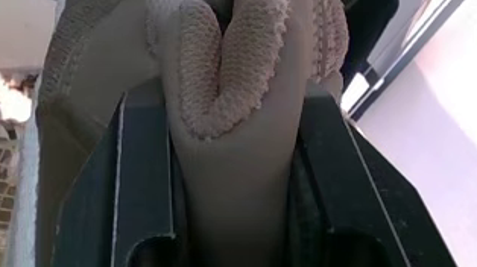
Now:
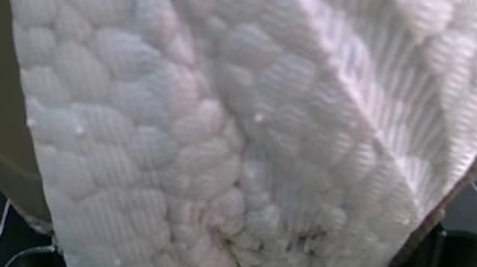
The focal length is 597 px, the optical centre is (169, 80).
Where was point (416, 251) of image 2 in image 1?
on the gripper
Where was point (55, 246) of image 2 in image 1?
on the gripper
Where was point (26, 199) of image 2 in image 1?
on the gripper
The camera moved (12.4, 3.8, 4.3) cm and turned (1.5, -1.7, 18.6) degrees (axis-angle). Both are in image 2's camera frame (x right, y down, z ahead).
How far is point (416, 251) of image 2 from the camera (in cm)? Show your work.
In image 1: it moves with the camera, so can't triangulate
Depth ≈ 6.6 cm
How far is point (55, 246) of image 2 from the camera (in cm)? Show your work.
In image 1: it moves with the camera, so can't triangulate
Depth ≈ 6.5 cm
